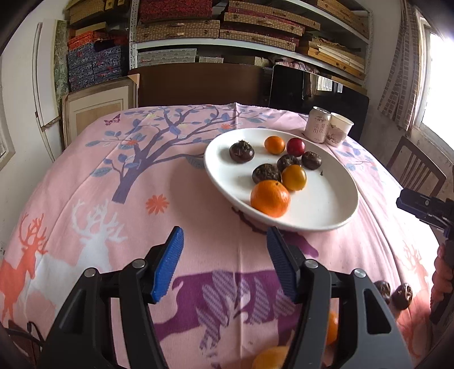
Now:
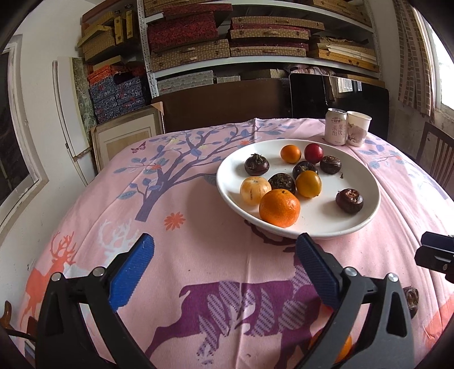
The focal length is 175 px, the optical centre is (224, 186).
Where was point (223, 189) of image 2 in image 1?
[212, 174]
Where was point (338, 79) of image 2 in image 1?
[319, 77]
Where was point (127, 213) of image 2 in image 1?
[102, 193]
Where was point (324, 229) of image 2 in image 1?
[309, 222]
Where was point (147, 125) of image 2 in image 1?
[120, 97]
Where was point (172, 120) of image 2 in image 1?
[146, 94]
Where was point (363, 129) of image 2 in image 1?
[343, 132]
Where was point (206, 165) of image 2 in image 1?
[187, 145]
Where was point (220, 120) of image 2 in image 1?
[195, 99]
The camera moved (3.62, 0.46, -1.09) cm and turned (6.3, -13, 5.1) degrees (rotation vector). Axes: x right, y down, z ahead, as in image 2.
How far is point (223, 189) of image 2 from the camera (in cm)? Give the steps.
Same point in image 1: (212, 174)
Lens distortion: small
With the camera's turn undone = (212, 174) rotated by (-6.3, 13, -5.1) degrees = (252, 193)
Parallax in x = 252 − 223 = 29 px
Pixels from centre = 252 − 224 = 28 px
Depth = (focal length × move right − pixels from centre × move ahead) ÷ parallax = (175 × 3.62 − 28 × (-1.09)) ÷ 29 = (633.5 − (-30.52)) ÷ 29 = 664.02 ÷ 29 = 22.9 cm
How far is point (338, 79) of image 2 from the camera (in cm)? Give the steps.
Same point in image 1: (319, 77)
Lens distortion: too large to triangulate
Depth by eye ≈ 82.5 cm
